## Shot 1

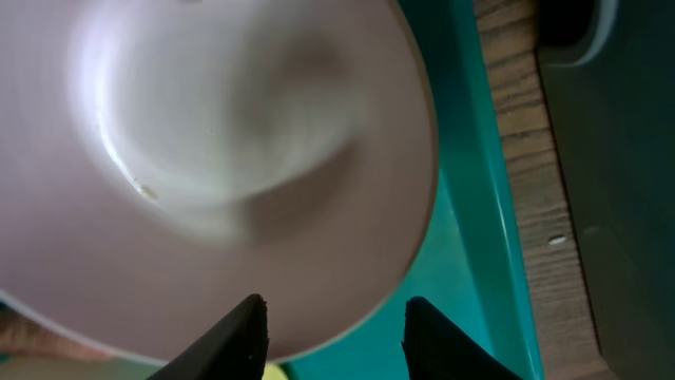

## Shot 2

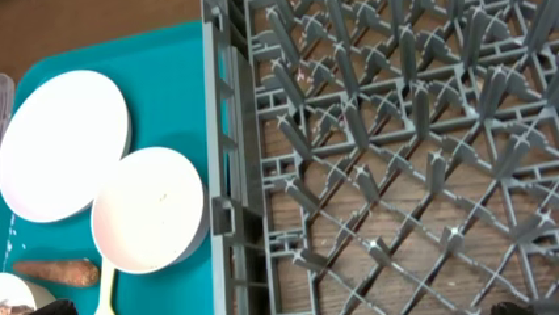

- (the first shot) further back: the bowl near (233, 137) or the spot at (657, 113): bowl near (233, 137)
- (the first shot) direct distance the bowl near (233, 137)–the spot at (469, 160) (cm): 7.5
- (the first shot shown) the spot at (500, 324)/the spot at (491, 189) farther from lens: spot at (500, 324)
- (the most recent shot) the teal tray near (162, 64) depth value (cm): 51.2
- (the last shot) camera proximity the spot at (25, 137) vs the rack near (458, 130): rack near (458, 130)
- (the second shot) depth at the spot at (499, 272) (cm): 31.5
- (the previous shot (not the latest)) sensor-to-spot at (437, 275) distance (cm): 13.7
